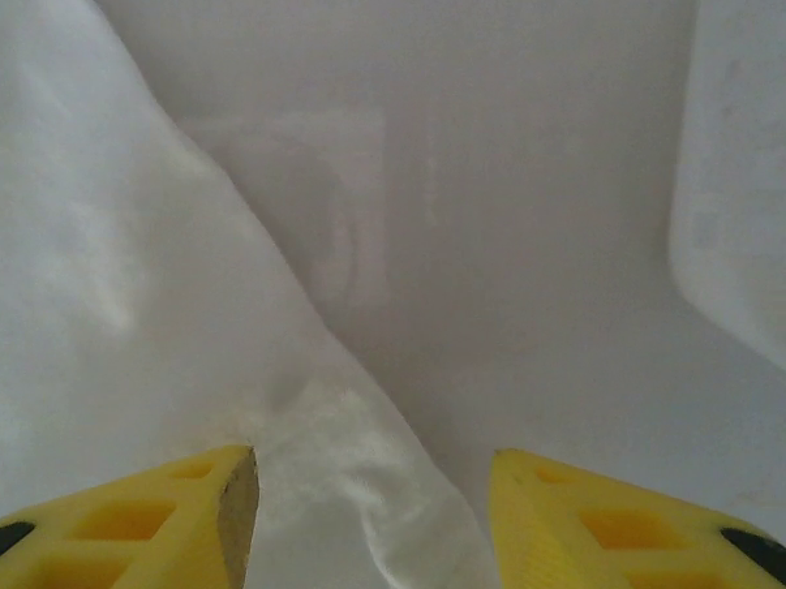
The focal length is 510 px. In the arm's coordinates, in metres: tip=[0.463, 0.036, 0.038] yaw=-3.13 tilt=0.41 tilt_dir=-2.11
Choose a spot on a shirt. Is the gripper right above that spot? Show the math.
Shirt: at (344, 499)
Going straight down, the gripper lands at: (357, 437)
Offset right in the picture ≈ -0.002 m
Offset up in the picture ≈ -0.015 m
Picture right, in the arm's axes = (cos(yaw), sin(yaw)) = (cos(-3.13), sin(-3.13)) = (-1.000, -0.012)
Picture up, in the arm's axes = (-sin(yaw), cos(yaw)) = (0.012, -1.000)
Move = offset right · picture right + offset up · picture up = -0.002 · (-1.000, -0.012) + (-0.015) · (0.012, -1.000) = (0.002, 0.015) m
Goal = tip + move = (0.463, 0.036) + (0.002, 0.015) = (0.465, 0.051) m
Length of the move = √(0.002² + 0.015²) = 0.015 m
Lined up (within 0.02 m)? 0.015 < 0.02, so yes
